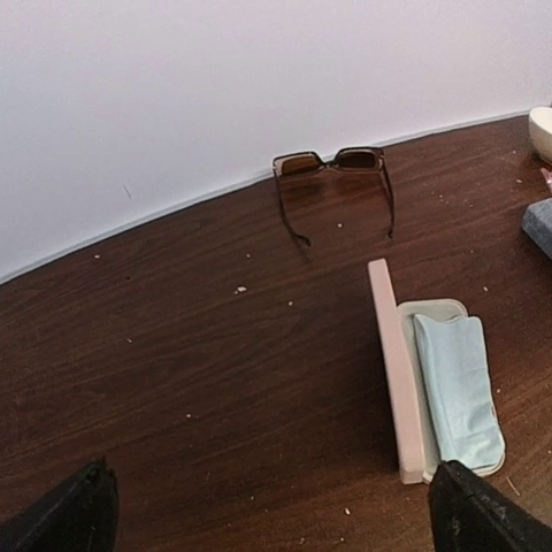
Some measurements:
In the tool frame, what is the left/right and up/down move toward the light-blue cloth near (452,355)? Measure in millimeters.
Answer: 153 millimeters right and 91 millimeters down
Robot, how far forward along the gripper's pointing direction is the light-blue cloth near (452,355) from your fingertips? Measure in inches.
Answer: 7.5 inches
